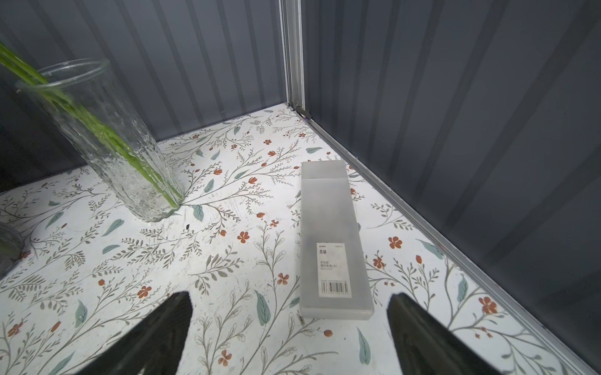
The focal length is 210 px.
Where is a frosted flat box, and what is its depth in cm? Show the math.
Pixel: (332, 227)
Edge pixels: (337, 160), (337, 319)
Apparent size = 319 - 160 = 159 px
Actual size ≈ 21.0 cm
Depth = focal length × actual size / apparent size = 210 × 21.0 / 159 = 27.7 cm
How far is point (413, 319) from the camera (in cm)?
8.3
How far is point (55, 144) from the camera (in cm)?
43.2
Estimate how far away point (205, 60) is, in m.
0.454
